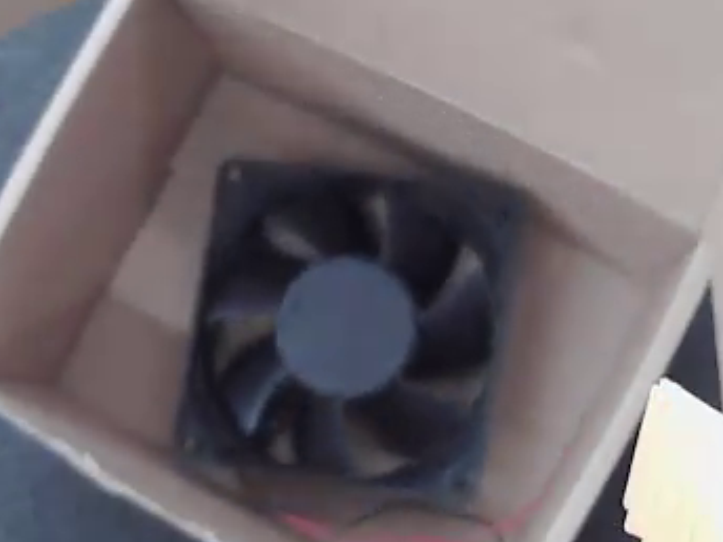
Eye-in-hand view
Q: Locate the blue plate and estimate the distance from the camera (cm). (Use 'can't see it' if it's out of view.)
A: can't see it
